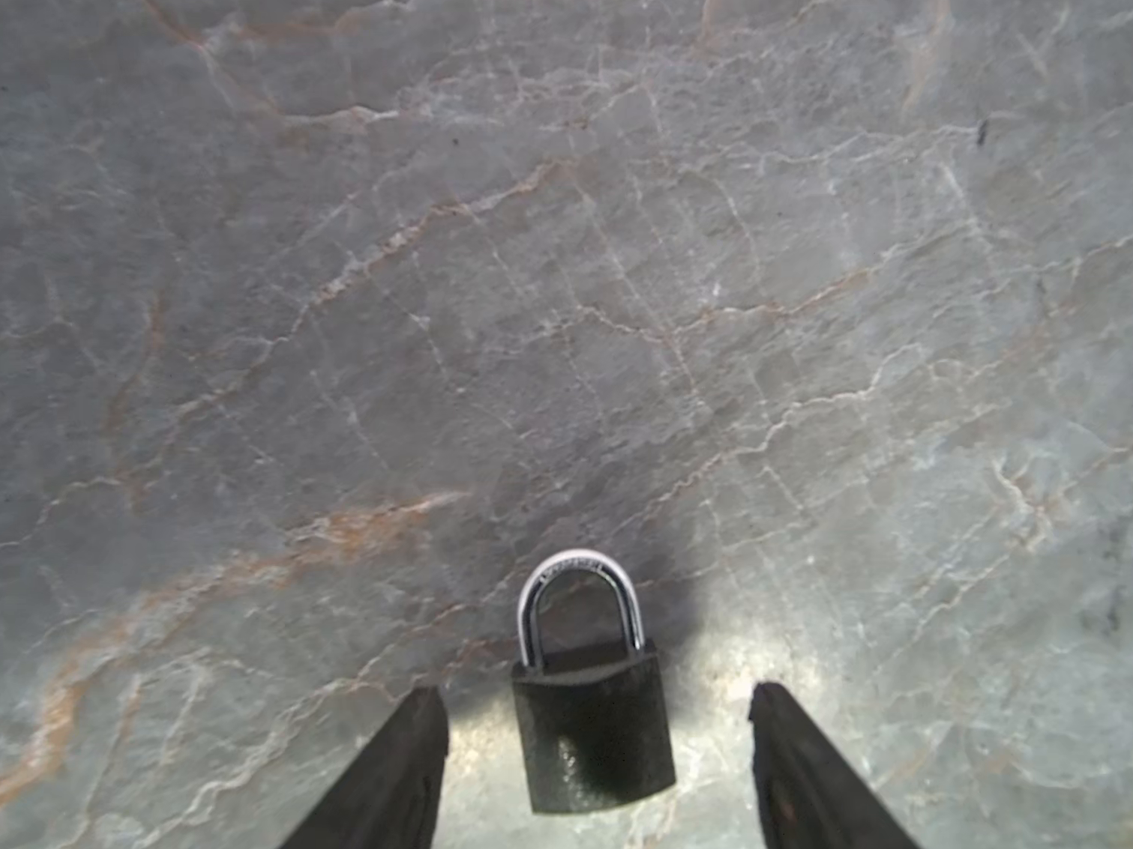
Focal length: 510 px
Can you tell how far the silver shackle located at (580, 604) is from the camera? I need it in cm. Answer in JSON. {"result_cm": 11.6}
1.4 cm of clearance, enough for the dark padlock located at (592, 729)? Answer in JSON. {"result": false}
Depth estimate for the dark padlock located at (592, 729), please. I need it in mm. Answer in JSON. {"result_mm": 104}
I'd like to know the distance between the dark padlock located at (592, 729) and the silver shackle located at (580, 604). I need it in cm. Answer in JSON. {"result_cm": 2.4}
